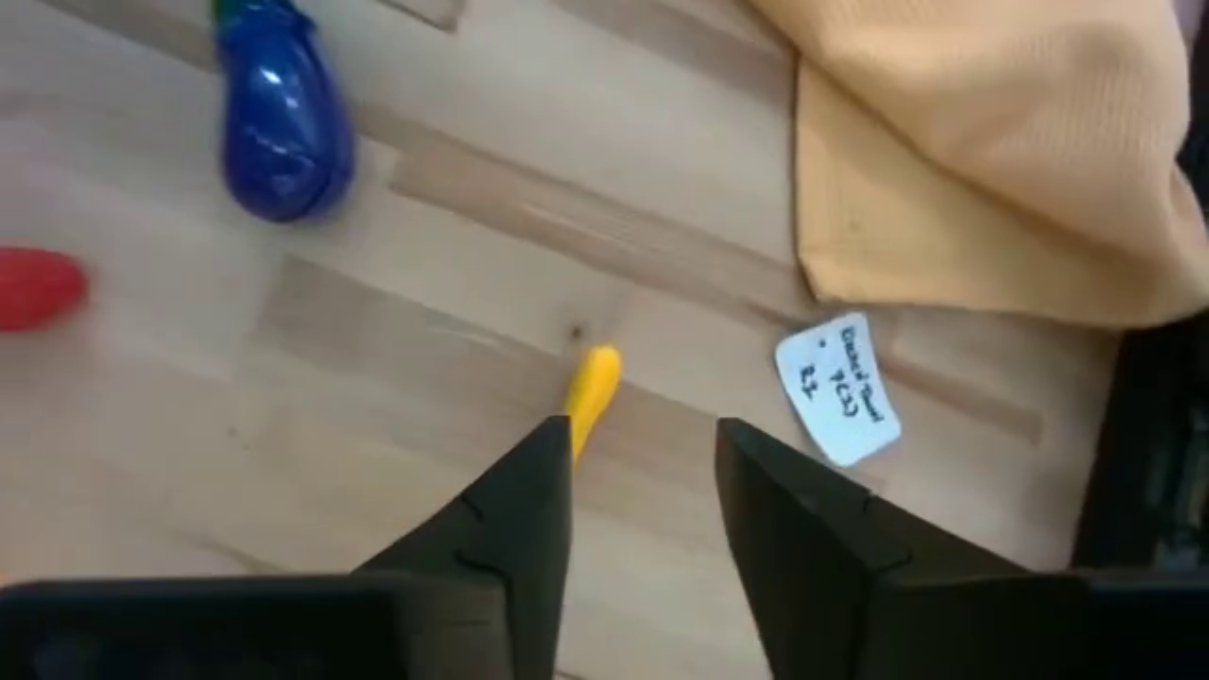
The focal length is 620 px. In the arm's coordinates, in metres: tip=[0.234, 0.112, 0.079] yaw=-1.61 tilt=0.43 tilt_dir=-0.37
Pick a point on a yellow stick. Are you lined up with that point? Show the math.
Yellow stick: at (590, 388)
Where the gripper would land: (592, 411)
Gap right in the image ~ -0.001 m
Gap up in the image ~ 0.007 m
Image right, in the arm's axes = (cos(yaw), sin(yaw)) = (cos(-1.61), sin(-1.61)) = (-0.039, -0.999)
Image up, in the arm's axes = (-sin(yaw), cos(yaw)) = (0.999, -0.039)
Move = gap right * image right + gap up * image up = -0.001 * (-0.039, -0.999) + 0.007 * (0.999, -0.039) = (0.007, 0.001) m
Target = tip + move = (0.234, 0.112) + (0.007, 0.001) = (0.241, 0.113) m
Length of the move = sqrt(0.007**2 + 0.001**2) = 0.007 m
Lined up (within 0.02 m)? 0.007 < 0.02, so yes
